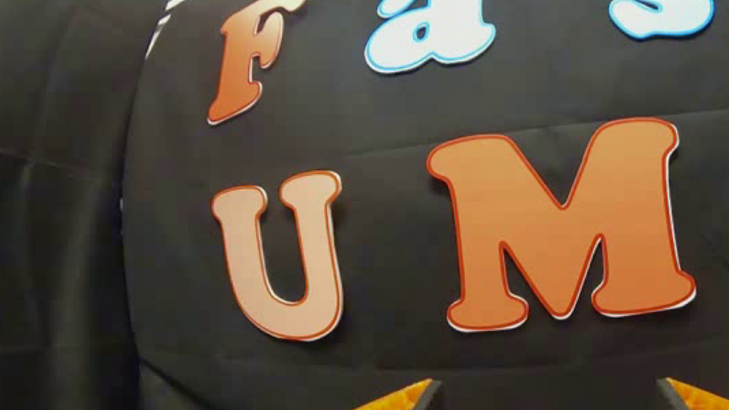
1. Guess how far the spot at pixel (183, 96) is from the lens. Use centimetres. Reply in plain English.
The depth is 106.4 centimeters.
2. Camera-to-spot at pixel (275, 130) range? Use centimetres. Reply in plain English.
88.0 centimeters.
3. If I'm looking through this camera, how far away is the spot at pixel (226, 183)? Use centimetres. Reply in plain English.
Estimated at 93.8 centimeters.
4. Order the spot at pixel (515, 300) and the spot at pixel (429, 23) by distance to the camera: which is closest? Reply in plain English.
The spot at pixel (515, 300) is the nearer one.
